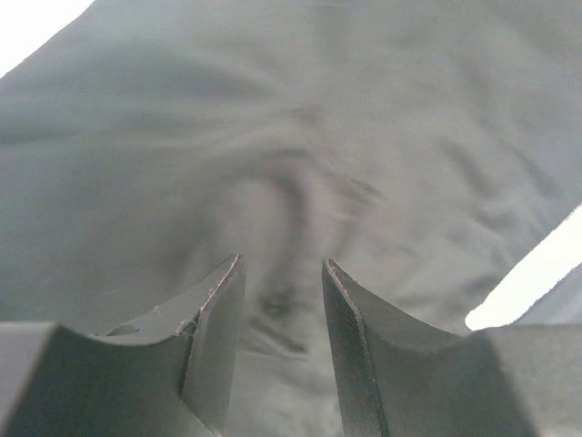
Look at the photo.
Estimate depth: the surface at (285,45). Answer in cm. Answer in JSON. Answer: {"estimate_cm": 18}
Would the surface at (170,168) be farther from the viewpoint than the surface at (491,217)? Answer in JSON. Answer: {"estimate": false}
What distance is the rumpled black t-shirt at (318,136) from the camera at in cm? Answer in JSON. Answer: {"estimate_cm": 20}
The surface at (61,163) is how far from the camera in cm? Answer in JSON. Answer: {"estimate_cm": 16}
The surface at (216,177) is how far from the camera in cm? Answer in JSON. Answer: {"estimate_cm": 19}
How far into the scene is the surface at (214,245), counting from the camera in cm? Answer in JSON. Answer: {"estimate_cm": 21}
